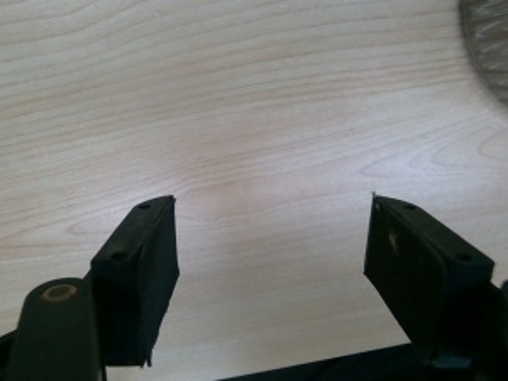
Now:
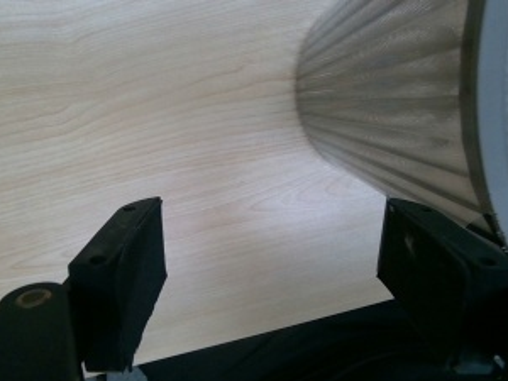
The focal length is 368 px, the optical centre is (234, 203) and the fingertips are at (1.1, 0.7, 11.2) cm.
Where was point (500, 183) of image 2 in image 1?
out of view
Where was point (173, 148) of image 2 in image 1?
[247, 66]
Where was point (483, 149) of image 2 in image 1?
out of view
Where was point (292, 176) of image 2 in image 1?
[430, 124]
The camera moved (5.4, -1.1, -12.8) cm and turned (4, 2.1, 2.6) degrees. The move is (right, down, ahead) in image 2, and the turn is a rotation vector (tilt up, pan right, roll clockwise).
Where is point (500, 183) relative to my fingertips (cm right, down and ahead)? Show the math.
Same point in image 1: out of view, so can't triangulate
Estimated depth ~ 9.9 cm
Right of the camera = (x - centre x) * depth / focal length = (500 - 234) * 9.9 / 368 = 7.2 cm
Down from the camera = (y - centre y) * depth / focal length = (183 - 203) * 9.9 / 368 = -0.5 cm
Offset = (right, down, depth) - fingertips = (7.2, -0.5, 9.9) - (1.1, 0.7, 11.2) = (6.1, -1.2, -1.3) cm
Would the fingertips close on that exact spot? no
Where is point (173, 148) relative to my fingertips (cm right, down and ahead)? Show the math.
Same point in image 1: (247, 66)
Lens distortion: small
Corrected for the turn = (247, 66) rotated by (-4, -2.1, -2.6) degrees = (228, 94)
Disparity in x = 228 - 173 = 55 px
Pixels from centre = 228 - 234 = -6 px
Depth = (focal length * move right - pixels from centre * move ahead) / disparity = (368 * 5.4 - (-6) * (-12.8)) / 55 = (1987.2 - 76.8) / 55 = 1910.4 / 55 = 34.7 cm
Right of the camera = (x - centre x) * depth / focal length = (173 - 234) * 34.7 / 368 = -5.8 cm
Down from the camera = (y - centre y) * depth / focal length = (148 - 203) * 34.7 / 368 = -5.2 cm
Offset = (right, down, depth) - fingertips = (-5.8, -5.2, 34.7) - (1.1, 0.7, 11.2) = (-6.9, -5.9, 23.5) cm
Would the fingertips close on that exact spot? no
